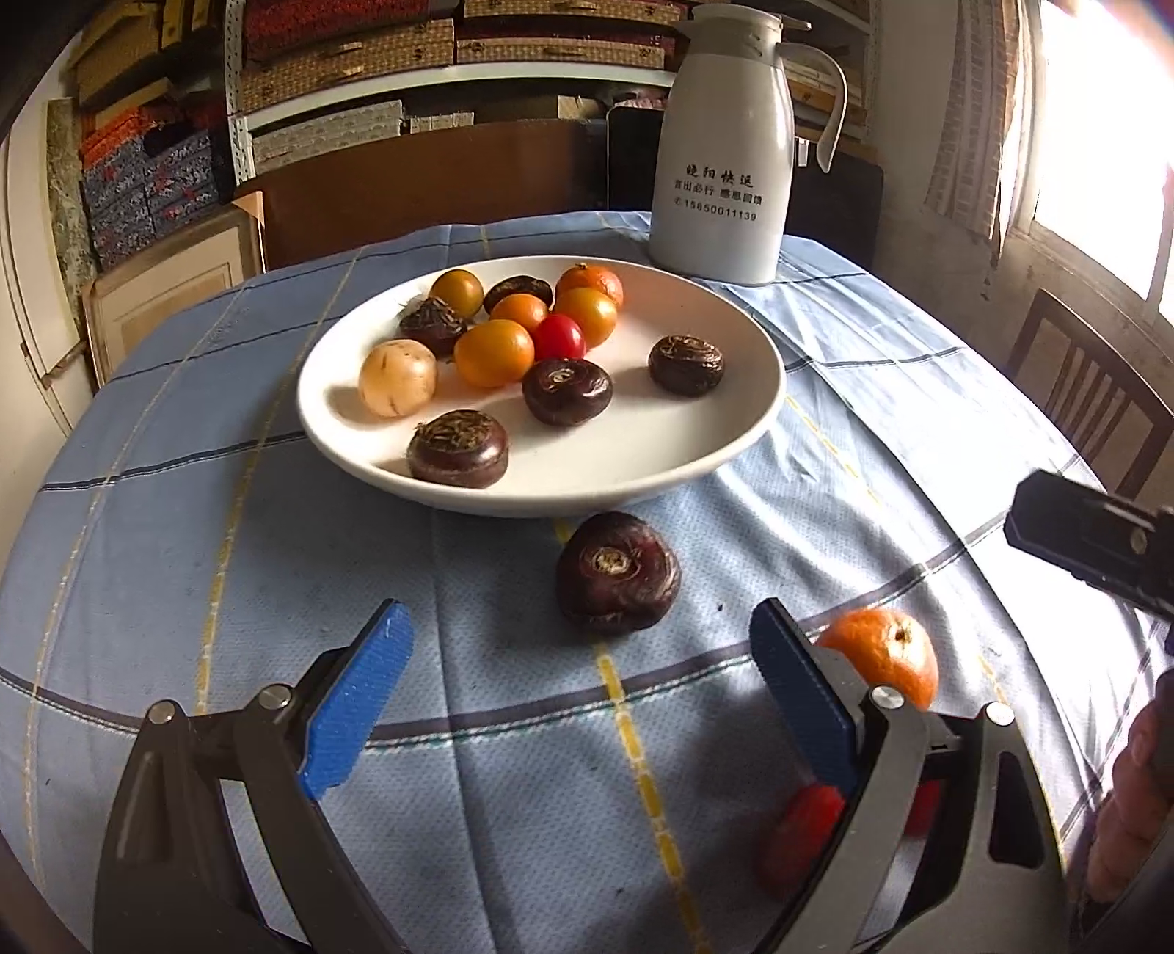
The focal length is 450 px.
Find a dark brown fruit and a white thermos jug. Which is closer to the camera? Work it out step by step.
Dark brown fruit: at (616, 581), depth ≈ 14.0 cm
White thermos jug: at (723, 139), depth ≈ 29.8 cm
Compare the depths: 14.0 < 29.8
Closer to the camera: dark brown fruit
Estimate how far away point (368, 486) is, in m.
0.19
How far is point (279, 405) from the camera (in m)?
0.24
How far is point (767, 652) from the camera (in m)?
0.10
